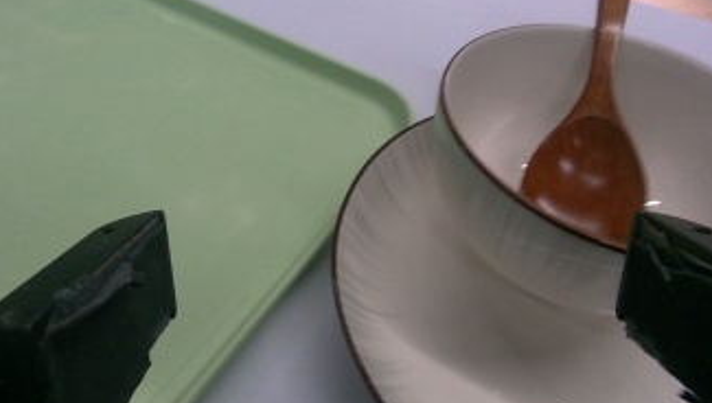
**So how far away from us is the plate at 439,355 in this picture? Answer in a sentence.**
The depth of the plate at 439,355 is 164 mm.

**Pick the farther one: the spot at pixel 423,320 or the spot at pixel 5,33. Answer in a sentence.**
In this photo, of the spot at pixel 423,320 and the spot at pixel 5,33, the more distant one is the spot at pixel 5,33.

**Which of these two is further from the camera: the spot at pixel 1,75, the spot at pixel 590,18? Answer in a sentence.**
Looking at the spot at pixel 1,75 and the spot at pixel 590,18, the one further back is the spot at pixel 590,18.

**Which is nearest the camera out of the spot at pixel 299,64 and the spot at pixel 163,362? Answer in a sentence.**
Between the spot at pixel 163,362 and the spot at pixel 299,64, the nearer to the camera turns out to be the spot at pixel 163,362.

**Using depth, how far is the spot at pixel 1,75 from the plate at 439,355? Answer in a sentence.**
From the spot at pixel 1,75 to the plate at 439,355 it is 265 mm.

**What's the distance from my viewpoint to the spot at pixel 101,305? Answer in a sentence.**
The camera sees the spot at pixel 101,305 at a depth of 68 mm.

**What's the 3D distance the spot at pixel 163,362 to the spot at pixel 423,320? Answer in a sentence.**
As the crow flies, the spot at pixel 163,362 to the spot at pixel 423,320 is 92 mm.

